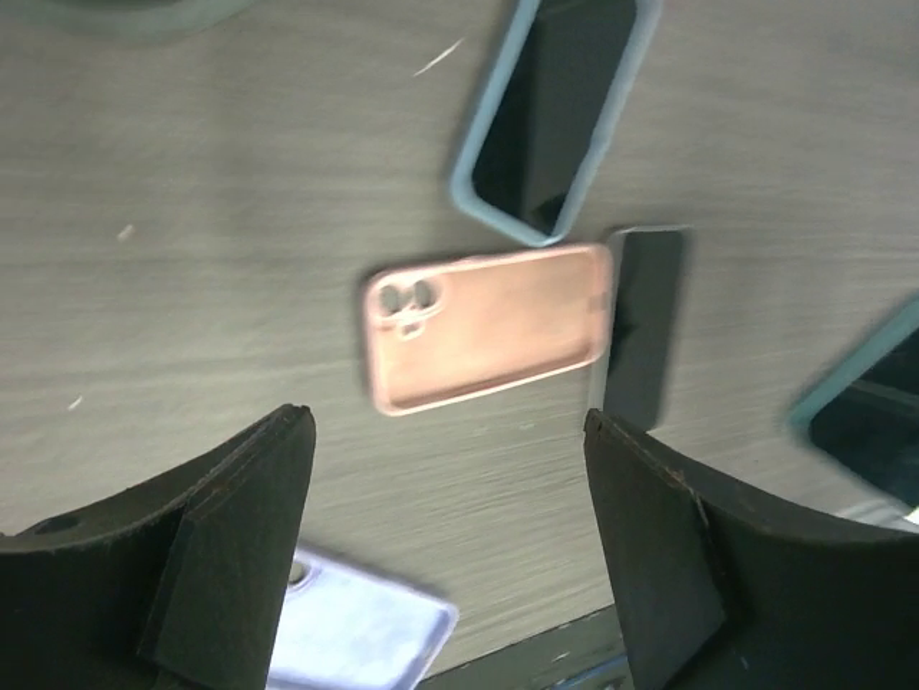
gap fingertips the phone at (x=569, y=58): 22.6cm
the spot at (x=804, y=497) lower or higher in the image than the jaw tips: lower
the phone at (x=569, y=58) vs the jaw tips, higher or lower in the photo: higher
